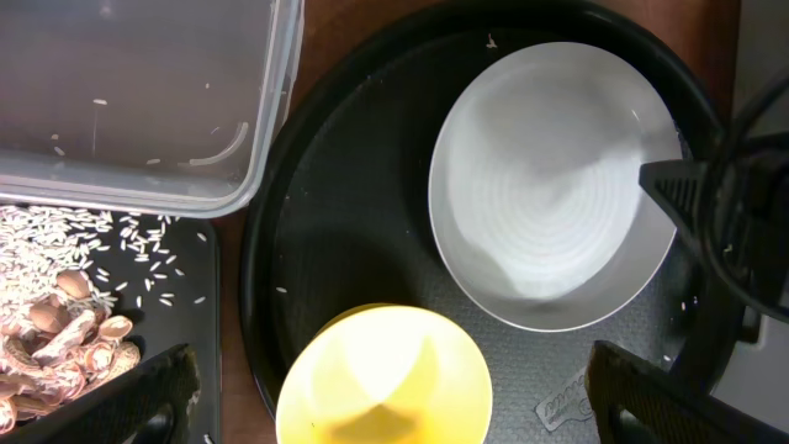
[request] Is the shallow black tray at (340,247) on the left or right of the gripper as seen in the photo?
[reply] Left
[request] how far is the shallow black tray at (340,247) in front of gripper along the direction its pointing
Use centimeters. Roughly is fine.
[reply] 15 centimeters
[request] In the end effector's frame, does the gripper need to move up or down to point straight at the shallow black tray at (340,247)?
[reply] Down
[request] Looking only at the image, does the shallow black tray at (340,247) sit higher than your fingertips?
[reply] Yes
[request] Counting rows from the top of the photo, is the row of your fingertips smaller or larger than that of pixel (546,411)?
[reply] Smaller
